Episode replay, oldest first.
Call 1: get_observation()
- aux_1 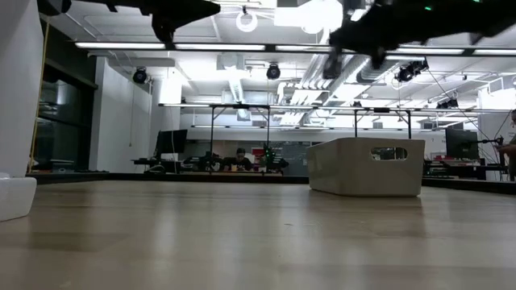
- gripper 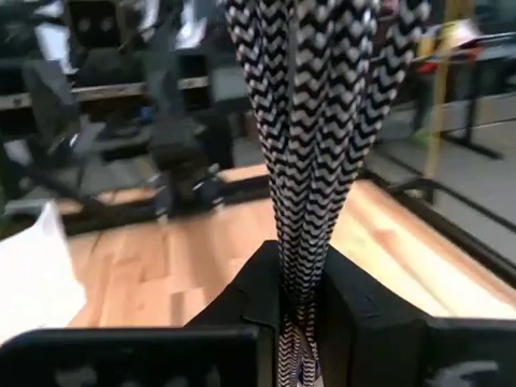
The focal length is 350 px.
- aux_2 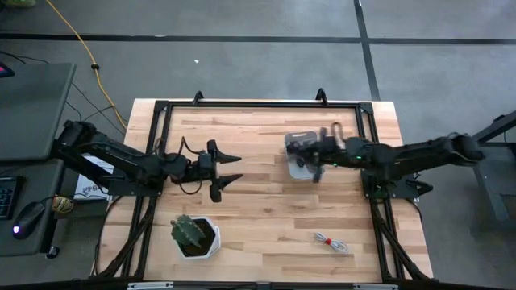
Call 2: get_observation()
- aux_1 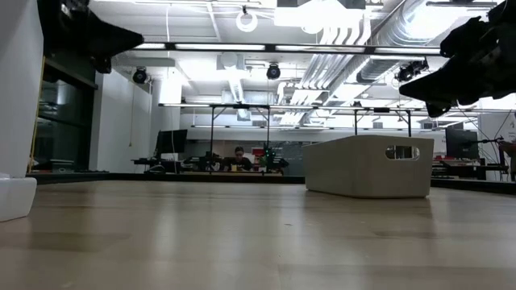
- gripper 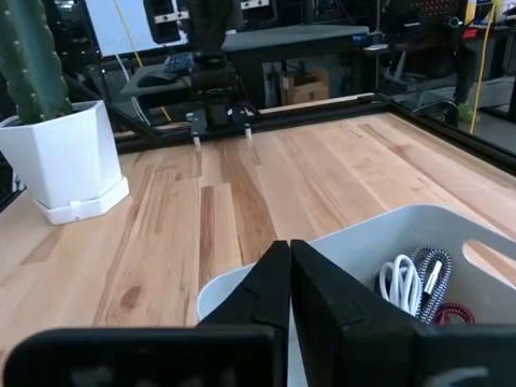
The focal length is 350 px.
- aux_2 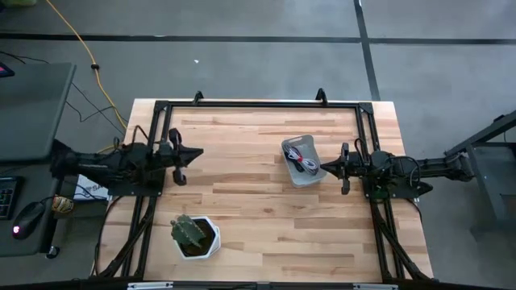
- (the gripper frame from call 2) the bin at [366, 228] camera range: 25.5 centimeters.
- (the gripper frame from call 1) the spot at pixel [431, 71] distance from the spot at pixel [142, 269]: 243.8 centimeters.
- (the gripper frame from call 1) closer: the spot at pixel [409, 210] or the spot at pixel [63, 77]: The spot at pixel [63, 77].
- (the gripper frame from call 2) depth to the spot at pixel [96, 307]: 32.8 centimeters.
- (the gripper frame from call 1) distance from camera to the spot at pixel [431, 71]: 232.9 centimeters.
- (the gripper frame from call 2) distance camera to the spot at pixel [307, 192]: 47.6 centimeters.
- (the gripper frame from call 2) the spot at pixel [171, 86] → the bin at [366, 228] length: 90.2 centimeters.
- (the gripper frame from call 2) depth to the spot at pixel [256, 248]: 37.8 centimeters.
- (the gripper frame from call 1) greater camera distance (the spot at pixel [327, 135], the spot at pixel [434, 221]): The spot at pixel [434, 221].
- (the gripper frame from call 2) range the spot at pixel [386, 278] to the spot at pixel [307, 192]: 23.3 centimeters.
